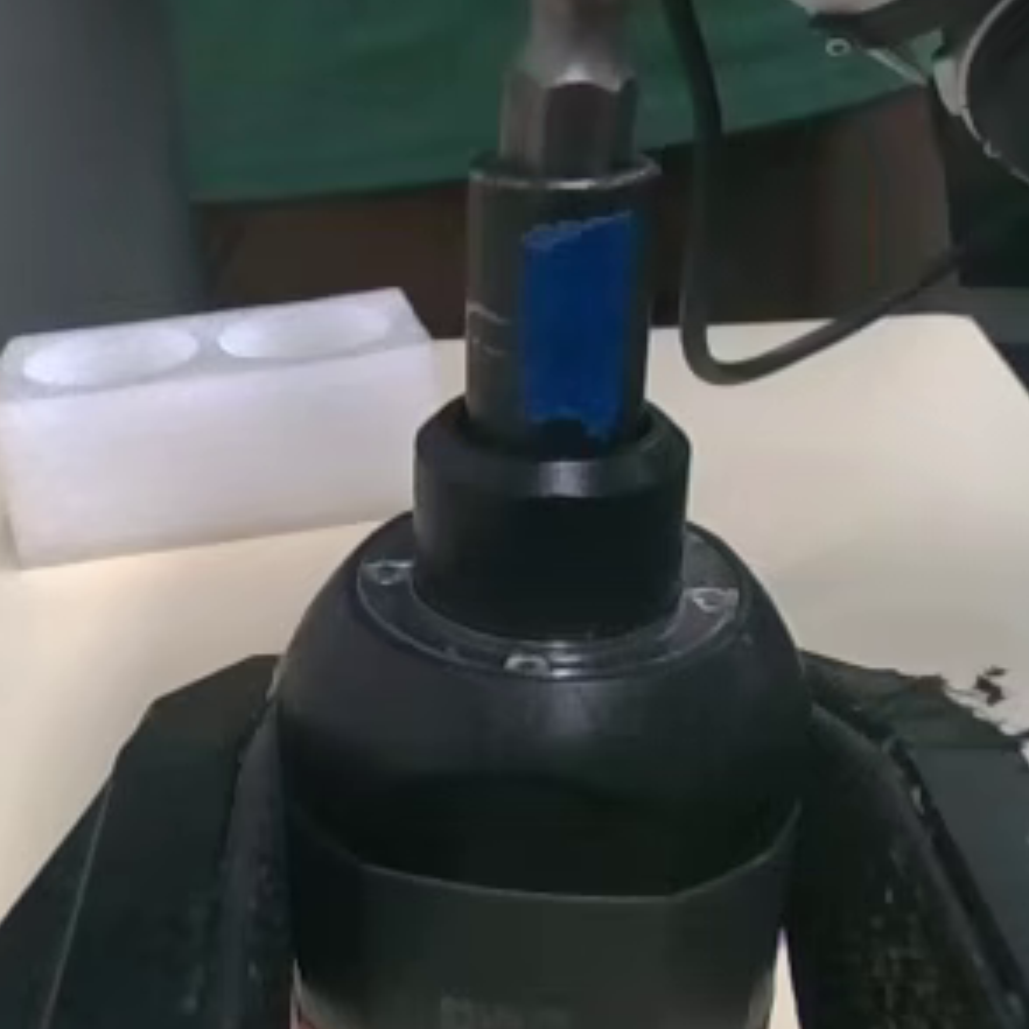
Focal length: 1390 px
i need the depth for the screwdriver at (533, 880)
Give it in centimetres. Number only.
7.2
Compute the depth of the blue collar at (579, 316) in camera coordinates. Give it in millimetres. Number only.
70
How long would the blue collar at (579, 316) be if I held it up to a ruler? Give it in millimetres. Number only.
10
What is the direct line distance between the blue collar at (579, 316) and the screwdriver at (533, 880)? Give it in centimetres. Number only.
2.9
